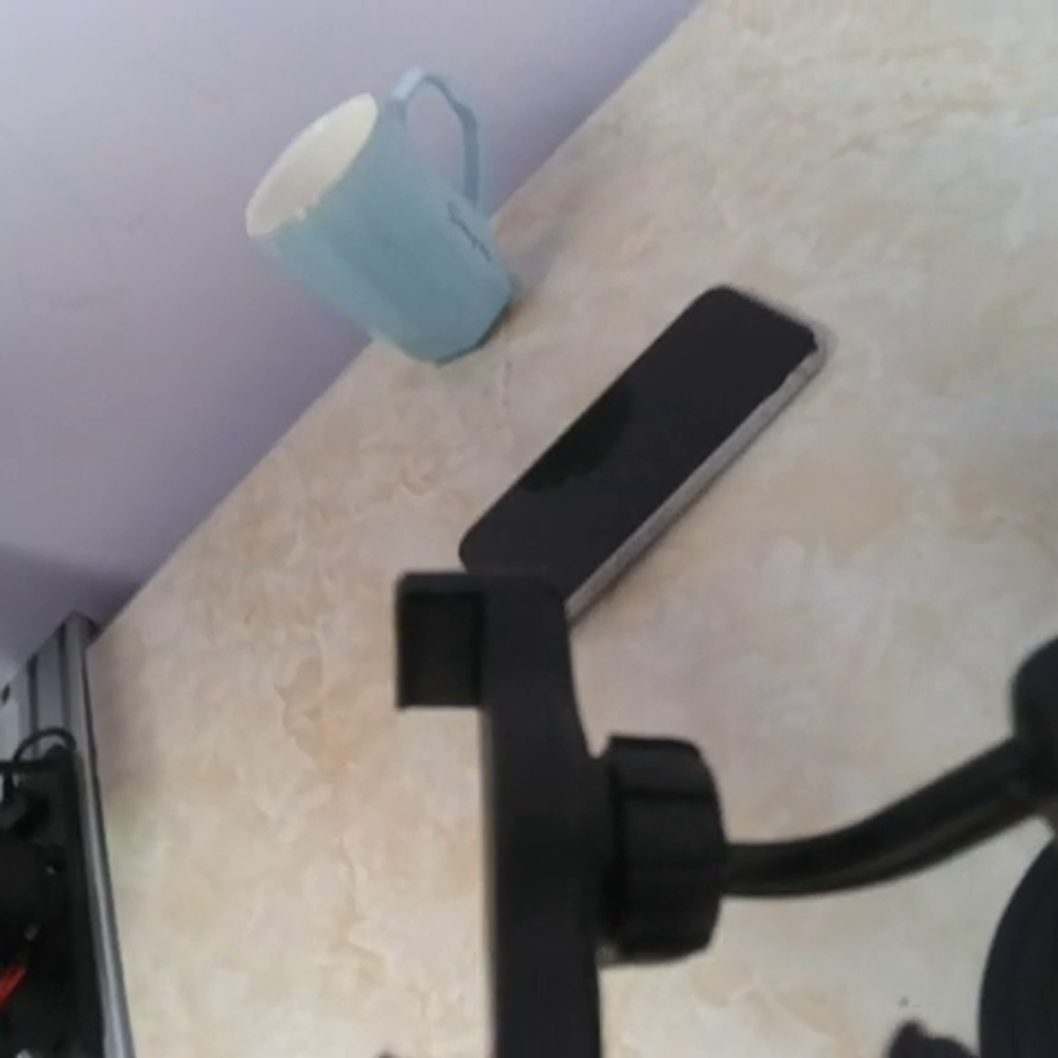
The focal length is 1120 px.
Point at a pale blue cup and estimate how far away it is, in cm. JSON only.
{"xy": [358, 219], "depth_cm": 46.1}
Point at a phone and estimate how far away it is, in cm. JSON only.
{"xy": [682, 413], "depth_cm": 38.8}
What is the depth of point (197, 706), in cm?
52.7
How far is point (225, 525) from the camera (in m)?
0.61
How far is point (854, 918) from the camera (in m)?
0.26
